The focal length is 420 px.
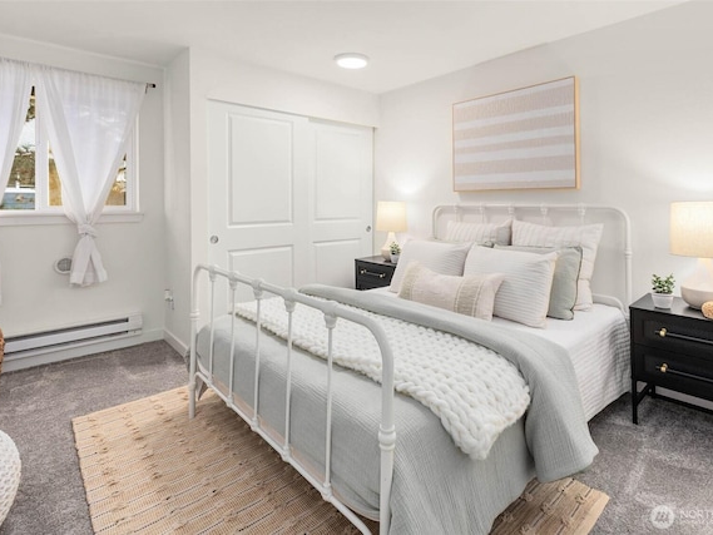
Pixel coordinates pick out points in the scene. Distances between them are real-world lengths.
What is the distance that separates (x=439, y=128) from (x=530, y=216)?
1.17 m

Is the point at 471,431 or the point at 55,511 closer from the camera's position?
the point at 471,431

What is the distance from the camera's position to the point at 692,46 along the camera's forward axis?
2.32 meters

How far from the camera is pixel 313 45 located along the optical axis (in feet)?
9.75

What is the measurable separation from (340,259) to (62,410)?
96.3 inches

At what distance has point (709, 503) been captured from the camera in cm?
167

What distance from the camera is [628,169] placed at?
260 centimetres

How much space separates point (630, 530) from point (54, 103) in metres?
4.14

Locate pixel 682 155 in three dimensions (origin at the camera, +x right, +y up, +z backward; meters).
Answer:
(1.88, 0.64, -2.38)

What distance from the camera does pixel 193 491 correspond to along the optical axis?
1782mm

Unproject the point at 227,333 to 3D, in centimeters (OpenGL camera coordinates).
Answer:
(-66, -34, -216)

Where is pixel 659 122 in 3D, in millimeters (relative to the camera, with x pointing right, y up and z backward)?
(1798, 862, -2457)

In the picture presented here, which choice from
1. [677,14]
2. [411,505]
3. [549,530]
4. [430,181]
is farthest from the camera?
[430,181]

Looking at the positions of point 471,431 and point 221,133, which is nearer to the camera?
point 471,431

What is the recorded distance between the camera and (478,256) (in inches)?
101

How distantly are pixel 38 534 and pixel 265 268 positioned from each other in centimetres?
228

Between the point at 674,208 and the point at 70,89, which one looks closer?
the point at 674,208

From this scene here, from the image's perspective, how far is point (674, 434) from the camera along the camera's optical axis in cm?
216

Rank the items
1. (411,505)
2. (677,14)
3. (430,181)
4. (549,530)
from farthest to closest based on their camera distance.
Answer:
(430,181)
(677,14)
(549,530)
(411,505)

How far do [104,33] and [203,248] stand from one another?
157 centimetres

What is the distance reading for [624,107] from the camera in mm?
2590

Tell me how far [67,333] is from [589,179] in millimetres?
3955

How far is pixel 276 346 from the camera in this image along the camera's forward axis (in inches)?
74.2
